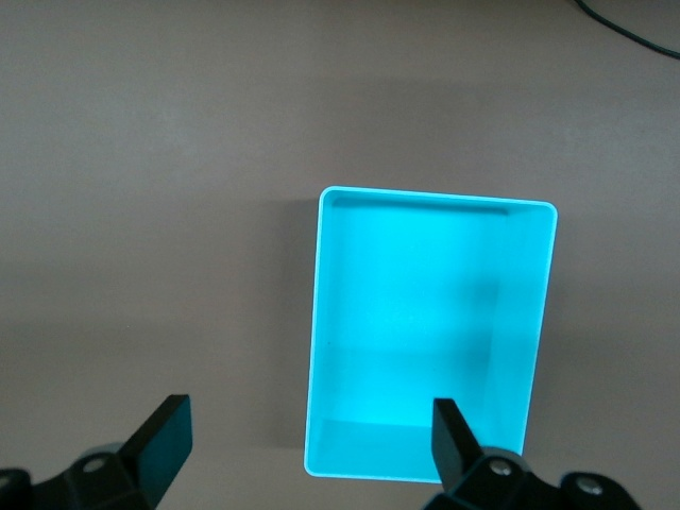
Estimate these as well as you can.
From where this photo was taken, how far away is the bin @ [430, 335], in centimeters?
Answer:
It's roughly 53.7 cm from the lens.
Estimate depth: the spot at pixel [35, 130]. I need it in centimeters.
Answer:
The camera is 50.3 cm from the spot at pixel [35, 130].
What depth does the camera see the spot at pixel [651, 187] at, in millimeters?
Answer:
Close to 507 mm.
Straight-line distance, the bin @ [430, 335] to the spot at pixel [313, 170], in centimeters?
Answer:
They're about 25.9 cm apart.
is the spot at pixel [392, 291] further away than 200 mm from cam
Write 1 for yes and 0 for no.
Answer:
1
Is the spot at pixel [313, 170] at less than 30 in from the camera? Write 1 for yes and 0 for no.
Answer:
1
